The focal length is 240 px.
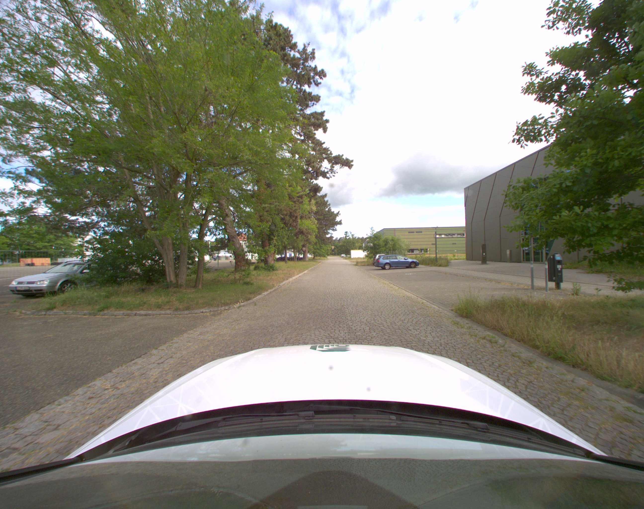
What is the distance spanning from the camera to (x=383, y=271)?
22542mm

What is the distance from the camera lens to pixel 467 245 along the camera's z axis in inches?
1296

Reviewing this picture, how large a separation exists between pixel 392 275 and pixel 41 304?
17.9 m

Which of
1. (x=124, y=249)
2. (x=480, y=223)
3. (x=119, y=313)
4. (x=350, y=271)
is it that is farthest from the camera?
(x=480, y=223)

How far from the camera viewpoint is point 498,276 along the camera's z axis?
13.7m

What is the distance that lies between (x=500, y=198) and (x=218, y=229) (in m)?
7.72

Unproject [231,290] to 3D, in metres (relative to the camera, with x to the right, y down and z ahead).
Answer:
(-3.76, 1.46, 9.52)

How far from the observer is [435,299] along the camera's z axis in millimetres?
8531

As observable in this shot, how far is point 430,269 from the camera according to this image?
21.4 metres

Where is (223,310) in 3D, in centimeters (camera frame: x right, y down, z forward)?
(-313, 173, 736)

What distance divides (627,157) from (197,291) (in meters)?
11.6

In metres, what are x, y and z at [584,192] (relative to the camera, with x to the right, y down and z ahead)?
(4.94, -1.14, 4.61)

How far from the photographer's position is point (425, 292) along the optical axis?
988 cm

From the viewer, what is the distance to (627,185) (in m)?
4.77

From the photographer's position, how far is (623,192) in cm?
505

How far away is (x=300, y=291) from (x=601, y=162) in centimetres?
930

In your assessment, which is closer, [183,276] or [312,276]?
[183,276]

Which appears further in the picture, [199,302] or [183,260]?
[183,260]

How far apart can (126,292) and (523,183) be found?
490 inches

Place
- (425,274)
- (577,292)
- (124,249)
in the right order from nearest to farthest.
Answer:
(577,292)
(124,249)
(425,274)

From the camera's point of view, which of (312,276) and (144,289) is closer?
(144,289)

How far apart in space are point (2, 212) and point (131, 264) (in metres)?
3.57

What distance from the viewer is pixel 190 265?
11.0m
